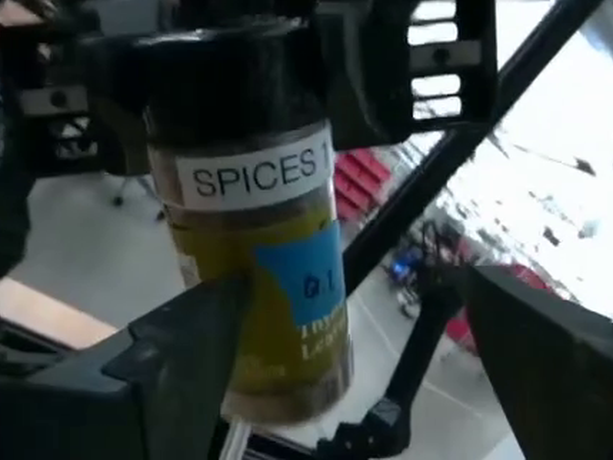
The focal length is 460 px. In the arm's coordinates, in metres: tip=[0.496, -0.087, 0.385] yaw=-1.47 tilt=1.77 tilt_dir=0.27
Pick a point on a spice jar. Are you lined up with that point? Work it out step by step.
Spice jar: pixel (263, 277)
Spot straight below the gripper: (308, 346)
Offset right in the picture ≈ -0.018 m
Offset up in the picture ≈ -0.002 m
Picture right, in the arm's axes = (cos(yaw), sin(yaw)) = (cos(-1.47), sin(-1.47)) = (0.101, -0.995)
Picture up, in the arm's axes = (-sin(yaw), cos(yaw)) = (0.995, 0.101)
Move = offset right × picture right + offset up × picture up = -0.018 × (0.101, -0.995) + (-0.002) × (0.995, 0.101) = (-0.004, 0.018) m
Target = tip + move = (0.496, -0.087) + (-0.004, 0.018) = (0.492, -0.069) m
Distance to move = √((-0.004)² + 0.018²) = 0.018 m
Lined up (within 0.02 m)? 0.018 < 0.02, so yes
